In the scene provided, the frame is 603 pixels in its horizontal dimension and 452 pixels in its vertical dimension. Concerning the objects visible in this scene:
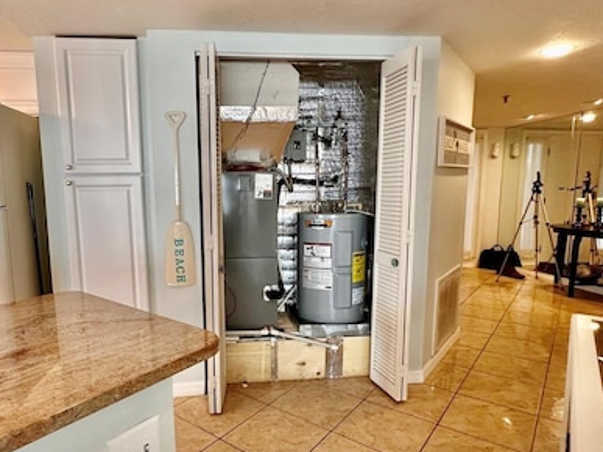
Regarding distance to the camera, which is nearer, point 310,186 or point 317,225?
point 317,225

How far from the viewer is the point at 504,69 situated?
3234mm

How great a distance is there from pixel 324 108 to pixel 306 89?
0.66 feet

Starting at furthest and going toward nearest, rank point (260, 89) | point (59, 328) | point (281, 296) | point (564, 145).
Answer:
point (564, 145) > point (281, 296) > point (260, 89) > point (59, 328)

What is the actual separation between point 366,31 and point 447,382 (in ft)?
7.25

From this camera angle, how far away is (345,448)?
2.02 metres

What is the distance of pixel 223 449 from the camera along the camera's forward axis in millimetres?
1939

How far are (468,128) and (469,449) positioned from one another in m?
2.09

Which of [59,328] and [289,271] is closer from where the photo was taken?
[59,328]

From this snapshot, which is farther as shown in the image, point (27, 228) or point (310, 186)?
point (310, 186)

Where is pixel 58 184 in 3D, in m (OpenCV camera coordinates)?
(-1.43, -0.24, 2.24)

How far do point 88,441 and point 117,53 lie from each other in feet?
7.05

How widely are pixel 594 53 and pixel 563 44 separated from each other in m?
0.38

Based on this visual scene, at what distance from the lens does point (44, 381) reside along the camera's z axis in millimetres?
653

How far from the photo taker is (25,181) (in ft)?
7.40

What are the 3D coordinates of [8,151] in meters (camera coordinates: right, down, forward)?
(-1.59, -0.40, 2.05)

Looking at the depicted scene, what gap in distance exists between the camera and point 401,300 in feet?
7.87

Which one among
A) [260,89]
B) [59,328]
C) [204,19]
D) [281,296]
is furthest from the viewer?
[281,296]

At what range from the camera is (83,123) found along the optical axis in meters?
2.20

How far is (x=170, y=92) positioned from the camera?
88.6 inches

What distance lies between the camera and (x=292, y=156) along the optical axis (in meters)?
3.22

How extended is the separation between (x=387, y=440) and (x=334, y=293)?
0.99 m

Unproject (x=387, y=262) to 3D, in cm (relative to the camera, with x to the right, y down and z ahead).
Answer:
(49, 23, 253)
